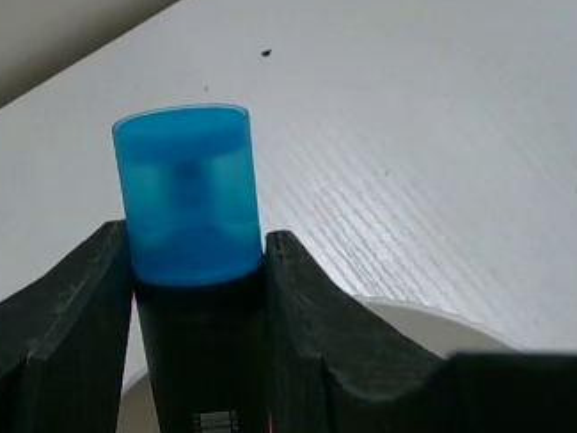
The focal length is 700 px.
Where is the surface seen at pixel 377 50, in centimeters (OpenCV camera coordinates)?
(3.6, -6.9, 28.8)

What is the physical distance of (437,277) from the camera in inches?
10.38

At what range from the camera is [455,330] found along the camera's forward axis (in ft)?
0.571

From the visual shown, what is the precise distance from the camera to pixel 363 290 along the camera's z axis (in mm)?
262

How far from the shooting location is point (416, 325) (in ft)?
0.573

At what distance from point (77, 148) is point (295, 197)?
90 mm

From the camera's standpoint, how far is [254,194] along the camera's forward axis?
137mm

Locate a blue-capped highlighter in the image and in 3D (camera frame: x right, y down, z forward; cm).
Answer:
(187, 190), at (-1.9, -0.5, 12.7)

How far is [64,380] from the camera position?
9.1 centimetres

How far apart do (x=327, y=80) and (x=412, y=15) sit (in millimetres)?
47

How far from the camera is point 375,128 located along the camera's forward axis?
0.915 feet

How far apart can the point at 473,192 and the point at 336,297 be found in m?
0.180

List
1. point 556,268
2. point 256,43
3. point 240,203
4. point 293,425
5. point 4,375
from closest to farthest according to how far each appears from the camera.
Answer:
point 4,375 → point 293,425 → point 240,203 → point 556,268 → point 256,43

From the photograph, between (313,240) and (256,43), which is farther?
(256,43)

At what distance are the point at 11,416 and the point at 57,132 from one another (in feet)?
0.733

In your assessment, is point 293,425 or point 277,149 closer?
point 293,425

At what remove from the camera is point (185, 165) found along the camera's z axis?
12.6 cm

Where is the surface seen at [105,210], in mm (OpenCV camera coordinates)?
(-72, -2, 268)
